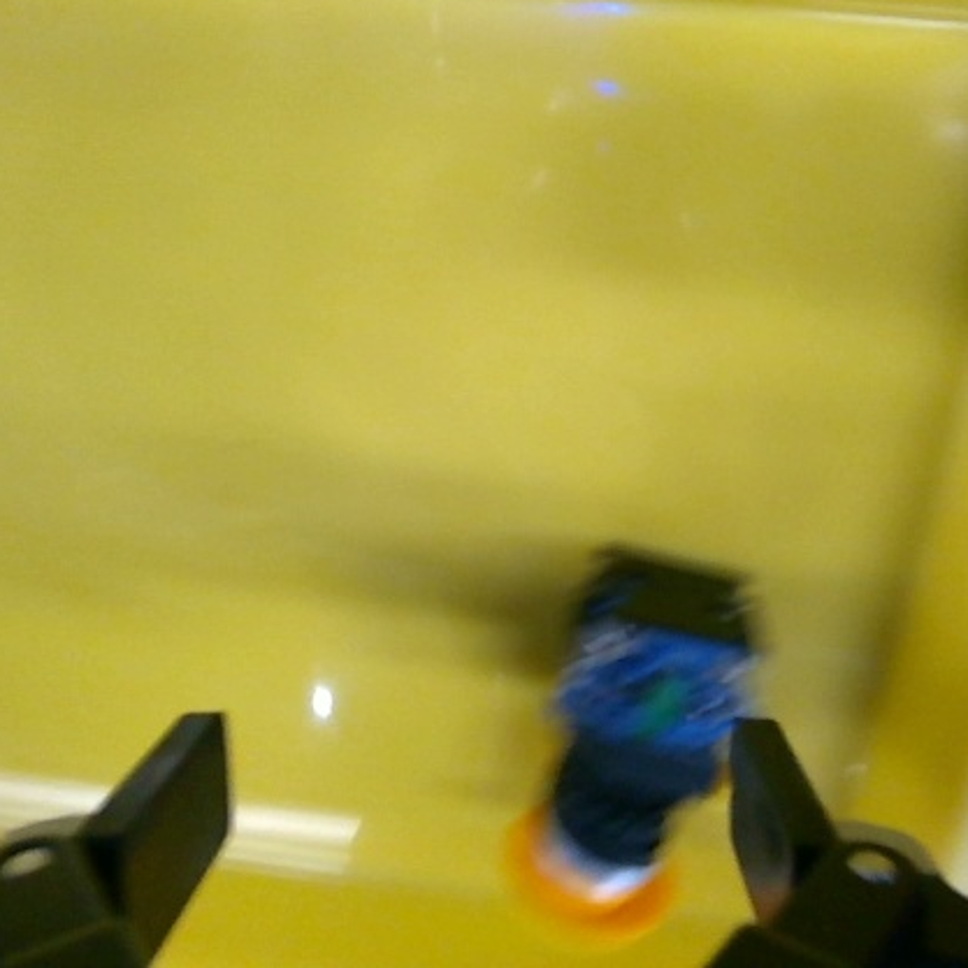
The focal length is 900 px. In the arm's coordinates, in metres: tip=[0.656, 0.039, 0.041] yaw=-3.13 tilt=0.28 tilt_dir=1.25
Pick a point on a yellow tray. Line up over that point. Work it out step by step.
Yellow tray: at (314, 249)
Where the gripper would land: (516, 611)
Error right in the picture: about -0.037 m
Error up in the picture: about 0.082 m
Picture right, in the arm's axes = (cos(yaw), sin(yaw)) = (cos(-3.13), sin(-3.13)) = (-1.000, -0.012)
Picture up, in the arm's axes = (-sin(yaw), cos(yaw)) = (0.012, -1.000)
Move = error right * picture right + error up * picture up = -0.037 * (-1.000, -0.012) + 0.082 * (0.012, -1.000) = (0.038, -0.082) m
Target = tip + move = (0.656, 0.039) + (0.038, -0.082) = (0.694, -0.043) m
Distance to move = sqrt(0.038^2 + (-0.082)^2) = 0.090 m
Lined up to begin with (within 0.02 m)? 0.090 >= 0.02, so no
